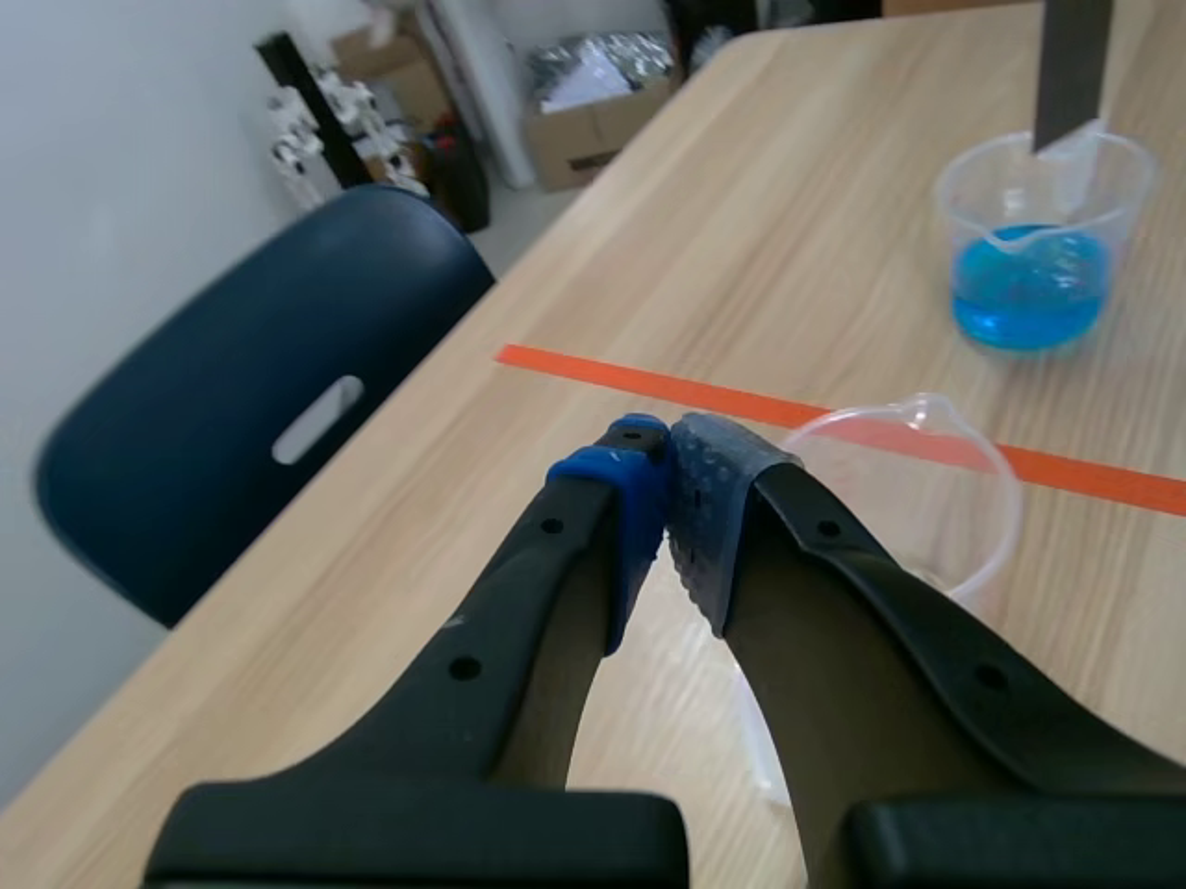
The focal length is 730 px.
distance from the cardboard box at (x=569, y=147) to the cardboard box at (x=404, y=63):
0.60 metres.
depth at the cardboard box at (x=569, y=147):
2.32 metres.
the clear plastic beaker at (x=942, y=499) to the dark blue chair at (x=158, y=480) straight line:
0.57 metres.
